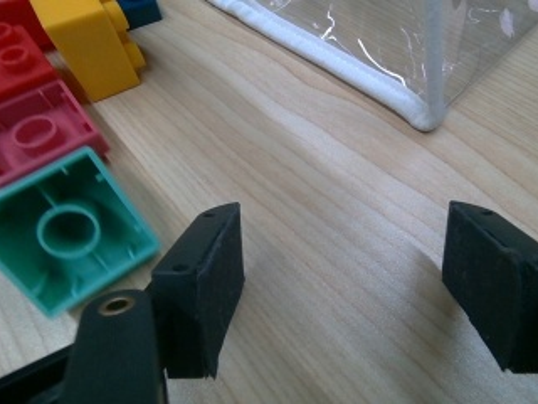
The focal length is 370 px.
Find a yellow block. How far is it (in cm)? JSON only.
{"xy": [84, 24], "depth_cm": 11.9}
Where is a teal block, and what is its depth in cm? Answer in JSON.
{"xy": [61, 231], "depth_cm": 10.1}
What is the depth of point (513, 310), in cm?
6.5
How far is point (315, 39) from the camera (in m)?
0.155
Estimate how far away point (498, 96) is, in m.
0.147
